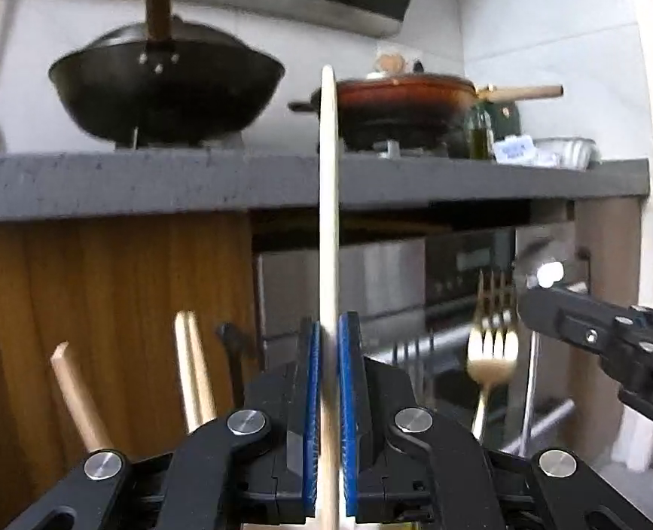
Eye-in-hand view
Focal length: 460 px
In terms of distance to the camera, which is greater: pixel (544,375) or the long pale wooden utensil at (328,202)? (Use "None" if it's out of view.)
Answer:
pixel (544,375)
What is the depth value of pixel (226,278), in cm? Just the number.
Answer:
37.8
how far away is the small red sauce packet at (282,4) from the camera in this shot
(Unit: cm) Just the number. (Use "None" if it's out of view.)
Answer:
None
